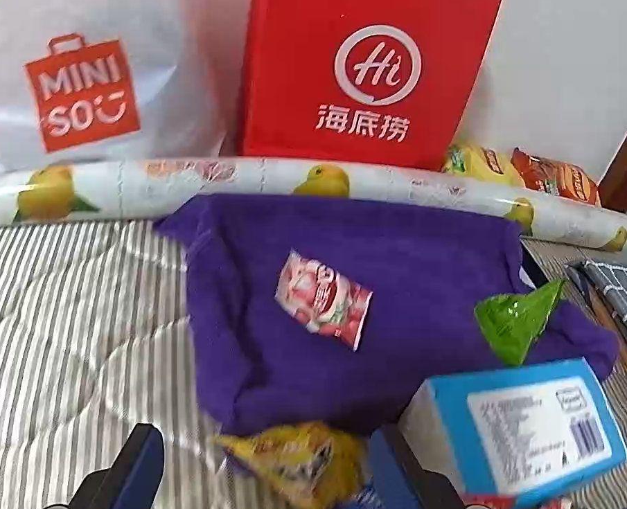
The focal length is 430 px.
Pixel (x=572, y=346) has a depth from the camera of 0.336 metres.
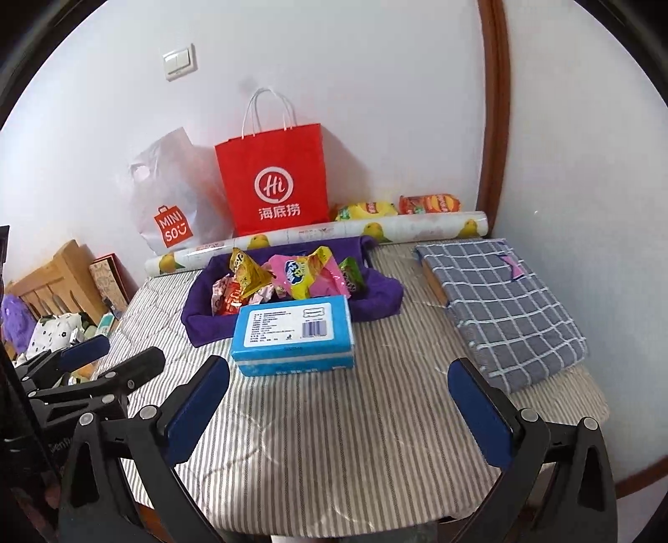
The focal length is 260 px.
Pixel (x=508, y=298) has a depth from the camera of 0.377 metres.
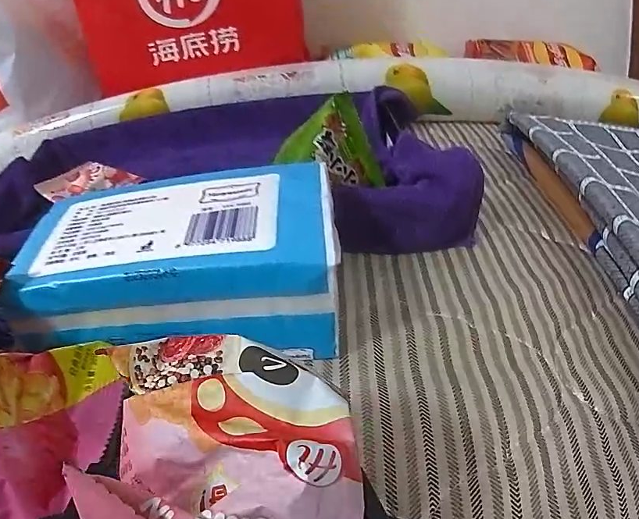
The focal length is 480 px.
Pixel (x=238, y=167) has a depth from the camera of 0.384 metres.
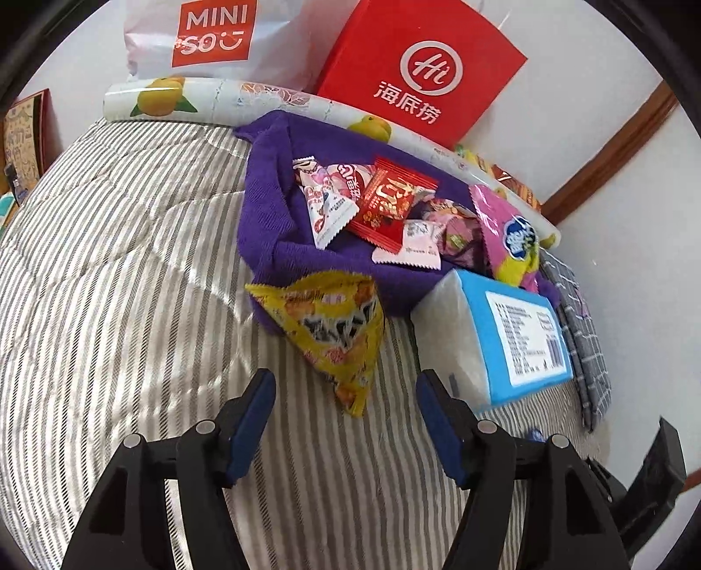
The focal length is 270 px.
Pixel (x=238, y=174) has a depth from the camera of 0.205 metres.
